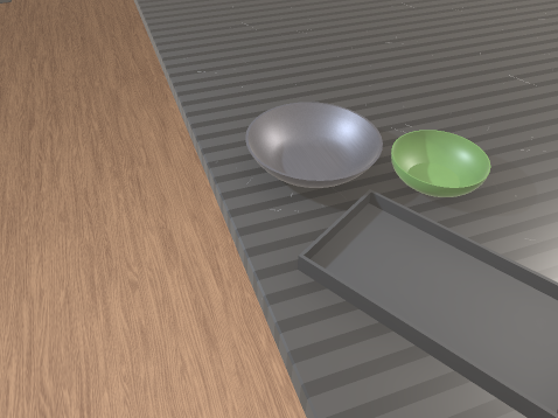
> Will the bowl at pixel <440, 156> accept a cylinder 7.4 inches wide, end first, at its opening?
No
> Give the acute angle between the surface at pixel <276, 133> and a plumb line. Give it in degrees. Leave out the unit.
46
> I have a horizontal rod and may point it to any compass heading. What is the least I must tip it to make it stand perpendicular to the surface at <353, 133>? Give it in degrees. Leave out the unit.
41
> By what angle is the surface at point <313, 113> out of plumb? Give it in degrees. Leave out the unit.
33
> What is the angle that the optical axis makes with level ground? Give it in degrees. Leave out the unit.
43
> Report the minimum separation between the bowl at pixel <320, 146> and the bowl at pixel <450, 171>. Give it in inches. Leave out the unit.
0.5
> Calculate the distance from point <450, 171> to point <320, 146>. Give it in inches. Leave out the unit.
6.2
